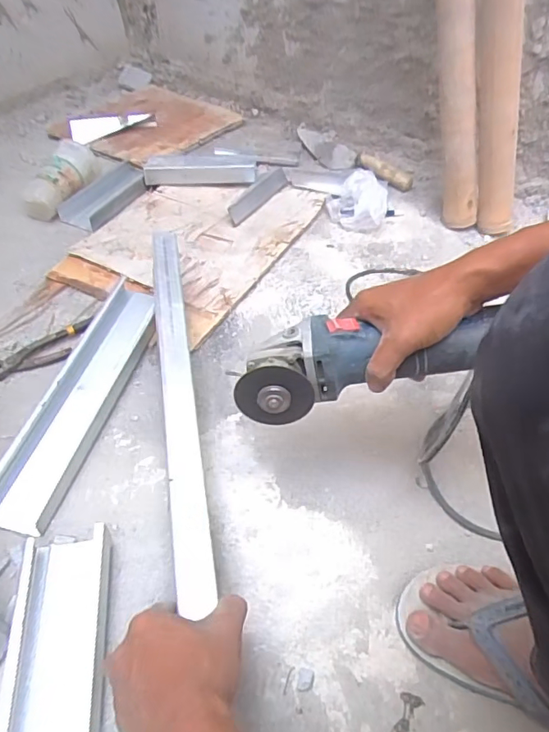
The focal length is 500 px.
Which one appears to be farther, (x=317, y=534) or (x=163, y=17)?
(x=163, y=17)

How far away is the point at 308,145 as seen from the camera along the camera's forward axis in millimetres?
1127

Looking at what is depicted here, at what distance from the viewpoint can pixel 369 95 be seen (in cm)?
108.2

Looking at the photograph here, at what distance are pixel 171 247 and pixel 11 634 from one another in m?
0.472

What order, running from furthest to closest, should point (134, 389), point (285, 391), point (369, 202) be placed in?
1. point (369, 202)
2. point (134, 389)
3. point (285, 391)

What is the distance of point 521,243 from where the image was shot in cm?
38.7

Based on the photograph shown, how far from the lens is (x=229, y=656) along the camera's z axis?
33.8 cm

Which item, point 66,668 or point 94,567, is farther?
point 94,567

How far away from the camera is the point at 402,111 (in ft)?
3.550

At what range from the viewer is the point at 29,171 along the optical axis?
1077 millimetres

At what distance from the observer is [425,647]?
18.36 inches

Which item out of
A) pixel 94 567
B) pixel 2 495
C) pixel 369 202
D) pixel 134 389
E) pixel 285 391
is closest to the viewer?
pixel 285 391

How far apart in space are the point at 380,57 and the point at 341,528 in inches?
37.50

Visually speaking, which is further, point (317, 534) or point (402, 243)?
point (402, 243)

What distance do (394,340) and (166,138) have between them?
945 millimetres

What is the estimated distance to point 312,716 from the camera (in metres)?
0.444

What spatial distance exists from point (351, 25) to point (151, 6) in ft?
1.892

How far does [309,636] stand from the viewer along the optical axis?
48.5 cm

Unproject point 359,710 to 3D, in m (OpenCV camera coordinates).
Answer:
(0.076, 0.306, 0.448)

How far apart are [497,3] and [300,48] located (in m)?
0.474

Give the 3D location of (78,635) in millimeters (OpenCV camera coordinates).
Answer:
(-183, 252, 471)

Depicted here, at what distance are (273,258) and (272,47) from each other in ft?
2.057

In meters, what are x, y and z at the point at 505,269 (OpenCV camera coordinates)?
(0.181, -0.076, 0.395)
